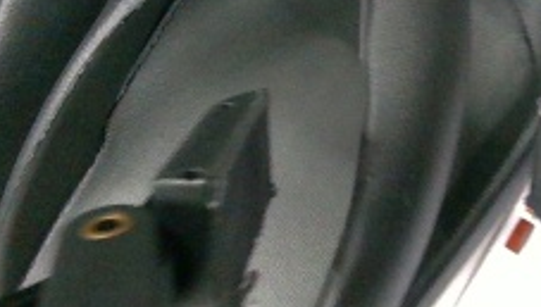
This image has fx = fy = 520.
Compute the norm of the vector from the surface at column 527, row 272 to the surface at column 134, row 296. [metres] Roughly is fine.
Approximately 0.29 metres.

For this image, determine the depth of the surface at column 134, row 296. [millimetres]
That's 61 millimetres.

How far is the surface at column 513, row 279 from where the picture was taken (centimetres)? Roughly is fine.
29 centimetres.

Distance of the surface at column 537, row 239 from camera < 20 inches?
Yes

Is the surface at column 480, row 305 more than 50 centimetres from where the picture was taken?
No

